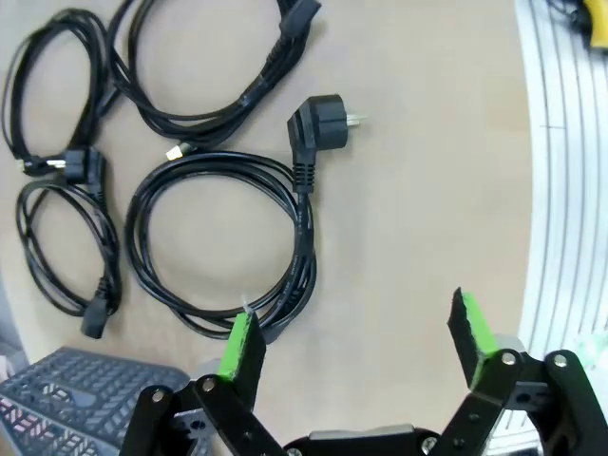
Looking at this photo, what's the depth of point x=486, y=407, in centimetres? 7.1 cm
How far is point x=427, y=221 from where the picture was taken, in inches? 9.7 in
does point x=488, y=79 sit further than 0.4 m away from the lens no
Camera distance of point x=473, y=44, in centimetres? 21.3 cm
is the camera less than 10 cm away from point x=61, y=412 no
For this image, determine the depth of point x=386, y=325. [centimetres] 26.7 cm
